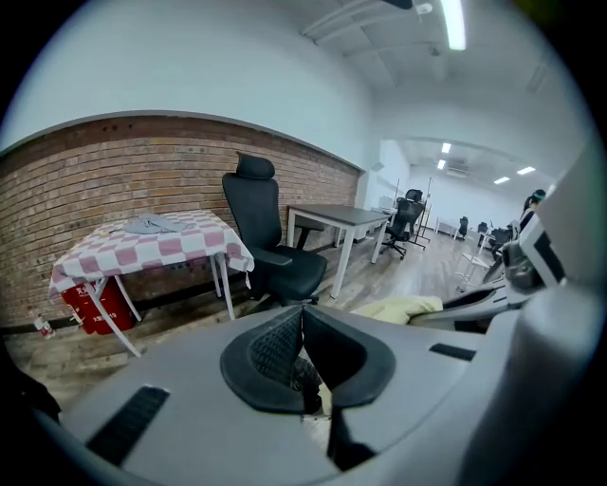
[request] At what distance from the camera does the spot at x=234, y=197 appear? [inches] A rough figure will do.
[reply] 30 inches
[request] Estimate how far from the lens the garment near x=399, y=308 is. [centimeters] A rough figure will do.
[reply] 12 centimeters
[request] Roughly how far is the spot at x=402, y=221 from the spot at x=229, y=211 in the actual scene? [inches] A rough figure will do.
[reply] 98 inches
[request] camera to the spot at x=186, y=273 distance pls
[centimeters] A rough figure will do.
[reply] 97 centimeters
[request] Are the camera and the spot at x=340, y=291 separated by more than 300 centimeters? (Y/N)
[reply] N
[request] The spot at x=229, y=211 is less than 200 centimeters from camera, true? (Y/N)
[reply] Y
